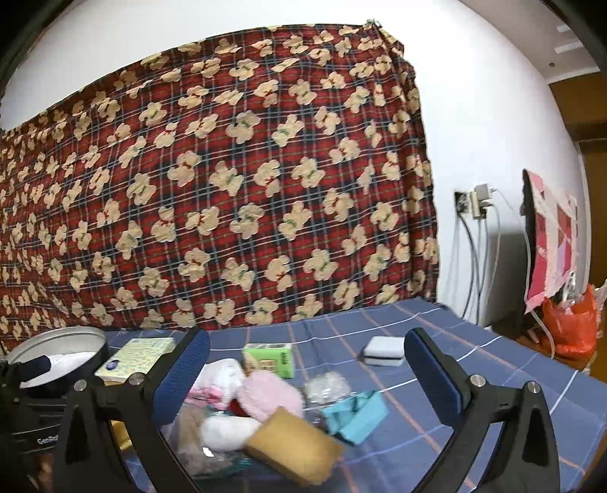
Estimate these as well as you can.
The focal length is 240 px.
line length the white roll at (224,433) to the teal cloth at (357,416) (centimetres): 13.0
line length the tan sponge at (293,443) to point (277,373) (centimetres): 17.8
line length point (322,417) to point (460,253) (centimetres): 65.1
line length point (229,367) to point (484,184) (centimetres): 83.9
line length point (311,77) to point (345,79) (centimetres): 10.0
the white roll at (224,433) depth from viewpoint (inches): 5.3
